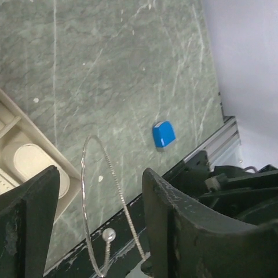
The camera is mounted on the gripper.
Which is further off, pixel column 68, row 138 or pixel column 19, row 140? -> pixel column 68, row 138
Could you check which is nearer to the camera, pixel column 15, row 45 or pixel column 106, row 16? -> pixel column 15, row 45
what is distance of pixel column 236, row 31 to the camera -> ~64.8 cm
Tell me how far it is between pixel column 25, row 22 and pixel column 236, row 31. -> ~52.7 cm
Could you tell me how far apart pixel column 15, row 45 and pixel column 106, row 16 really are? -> ~16.8 cm
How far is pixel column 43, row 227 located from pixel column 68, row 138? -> ~26.1 cm
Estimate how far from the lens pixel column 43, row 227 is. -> ~10.7 cm
